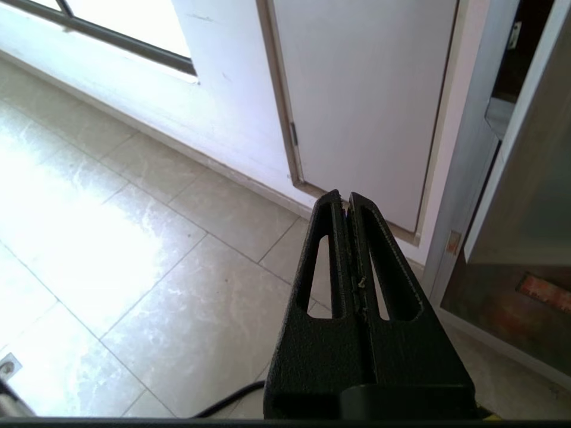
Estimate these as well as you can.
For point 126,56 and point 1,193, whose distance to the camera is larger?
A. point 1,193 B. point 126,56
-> A. point 1,193
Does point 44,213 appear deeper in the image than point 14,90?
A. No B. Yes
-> A. No
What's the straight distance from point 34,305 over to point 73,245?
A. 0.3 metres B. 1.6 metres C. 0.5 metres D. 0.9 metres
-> A. 0.3 metres
